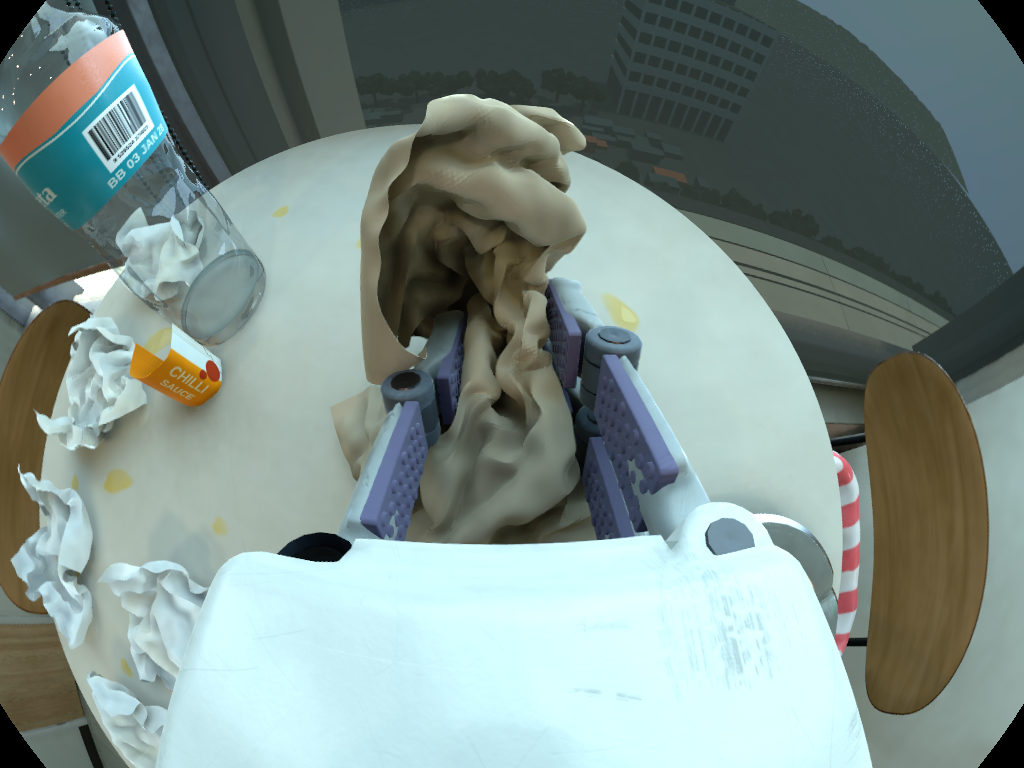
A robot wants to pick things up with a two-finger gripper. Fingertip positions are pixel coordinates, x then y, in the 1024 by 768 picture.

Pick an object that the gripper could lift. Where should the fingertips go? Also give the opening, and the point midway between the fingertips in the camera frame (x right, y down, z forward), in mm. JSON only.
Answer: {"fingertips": [[171, 450], [241, 317]], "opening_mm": 79, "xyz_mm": [-156, -1, 138]}

